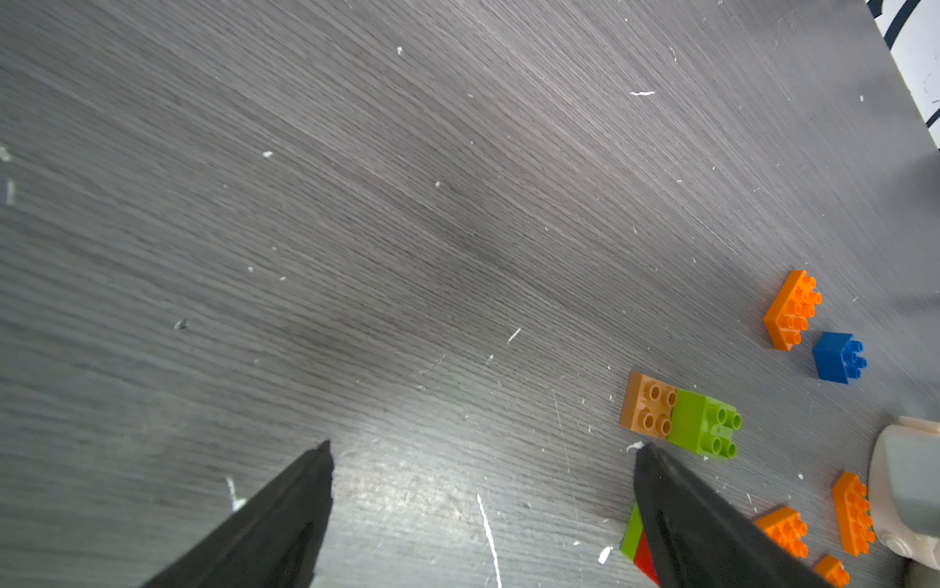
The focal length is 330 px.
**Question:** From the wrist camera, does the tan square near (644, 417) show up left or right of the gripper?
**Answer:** The lateral correction needed for the tan square near (644, 417) is to the right.

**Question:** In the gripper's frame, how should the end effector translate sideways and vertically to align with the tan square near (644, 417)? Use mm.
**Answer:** The alignment correction needed for the tan square near (644, 417) in the end effector's frame is 99 mm to the right and 66 mm down.

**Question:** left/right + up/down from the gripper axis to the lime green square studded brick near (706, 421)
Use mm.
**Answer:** Aligning the claw with the lime green square studded brick near (706, 421) in the end effector's frame takes 136 mm to the right and 68 mm down.

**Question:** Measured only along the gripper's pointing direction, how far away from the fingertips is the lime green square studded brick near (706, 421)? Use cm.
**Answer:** The gripper's remaining advance to be level with the lime green square studded brick near (706, 421) is 7.6 cm.

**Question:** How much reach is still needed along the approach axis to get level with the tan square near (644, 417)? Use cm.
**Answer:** The remaining forward travel before the fingers are even with the tan square near (644, 417) is 7.7 cm.

